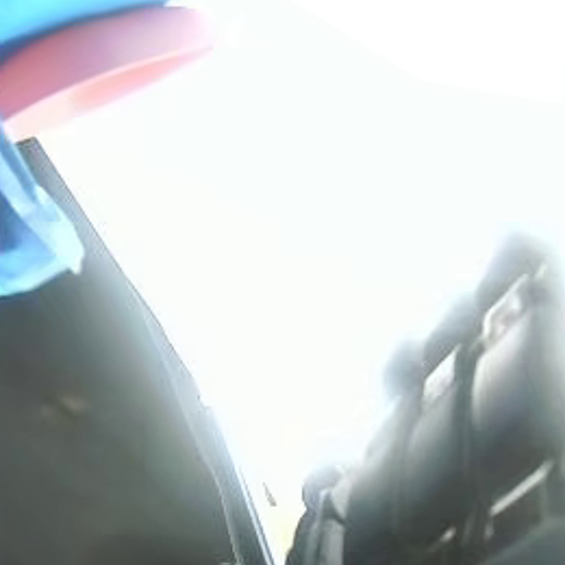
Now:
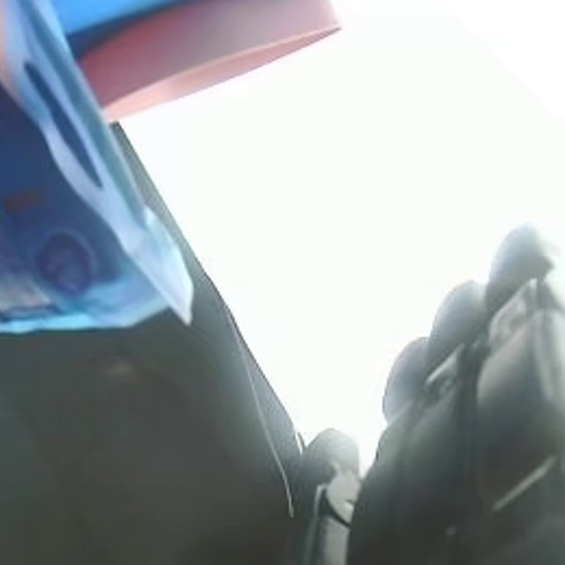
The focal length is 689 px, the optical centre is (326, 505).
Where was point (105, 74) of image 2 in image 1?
[6, 92]
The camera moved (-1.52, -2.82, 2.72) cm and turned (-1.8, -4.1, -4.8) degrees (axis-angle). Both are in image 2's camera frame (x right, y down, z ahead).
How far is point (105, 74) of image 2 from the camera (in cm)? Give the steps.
Same point in image 1: (6, 92)
Lens distortion: too large to triangulate
Estimated depth ≈ 24.9 cm
